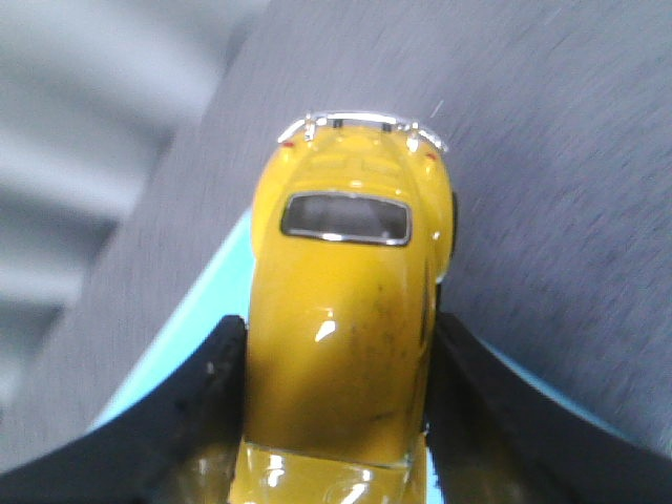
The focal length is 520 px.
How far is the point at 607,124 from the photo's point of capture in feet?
0.997

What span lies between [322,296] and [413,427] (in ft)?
0.098

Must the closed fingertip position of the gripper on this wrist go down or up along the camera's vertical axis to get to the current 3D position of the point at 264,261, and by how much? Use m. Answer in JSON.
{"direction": "up", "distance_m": 0.027}

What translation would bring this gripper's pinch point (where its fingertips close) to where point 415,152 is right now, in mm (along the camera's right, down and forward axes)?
(20, -52, 11)

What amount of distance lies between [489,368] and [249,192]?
0.323m

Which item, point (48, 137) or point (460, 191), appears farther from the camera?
point (48, 137)

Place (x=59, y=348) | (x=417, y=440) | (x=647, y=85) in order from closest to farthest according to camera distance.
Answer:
(x=417, y=440) < (x=647, y=85) < (x=59, y=348)

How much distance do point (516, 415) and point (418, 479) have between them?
0.016 m

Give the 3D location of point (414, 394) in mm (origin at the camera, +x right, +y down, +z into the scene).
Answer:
(12, 25, 79)

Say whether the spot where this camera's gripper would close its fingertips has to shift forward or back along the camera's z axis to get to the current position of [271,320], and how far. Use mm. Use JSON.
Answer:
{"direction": "back", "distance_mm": 23}

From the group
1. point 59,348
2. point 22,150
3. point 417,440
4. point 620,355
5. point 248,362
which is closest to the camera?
point 417,440

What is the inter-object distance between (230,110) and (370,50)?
12.1cm

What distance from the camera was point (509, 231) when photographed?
12.22 inches

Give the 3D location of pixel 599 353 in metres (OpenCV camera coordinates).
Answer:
(0.140, 0.065, 0.278)

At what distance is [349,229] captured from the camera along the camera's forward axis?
9.9 centimetres

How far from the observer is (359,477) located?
0.089m

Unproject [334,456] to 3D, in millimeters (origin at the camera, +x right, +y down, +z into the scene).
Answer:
(0, 39, 90)

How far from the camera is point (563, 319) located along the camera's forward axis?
0.288 metres

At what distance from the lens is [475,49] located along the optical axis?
34.7cm

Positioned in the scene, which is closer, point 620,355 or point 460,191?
point 620,355

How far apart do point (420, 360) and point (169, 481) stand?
48 millimetres

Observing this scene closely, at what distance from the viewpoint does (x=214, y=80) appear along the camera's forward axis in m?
0.434

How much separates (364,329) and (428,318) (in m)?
0.016

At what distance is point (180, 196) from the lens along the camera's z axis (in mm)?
416

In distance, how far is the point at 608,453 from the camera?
6.1cm

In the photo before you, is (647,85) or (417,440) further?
(647,85)

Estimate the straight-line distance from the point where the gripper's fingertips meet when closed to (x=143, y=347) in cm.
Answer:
31.5
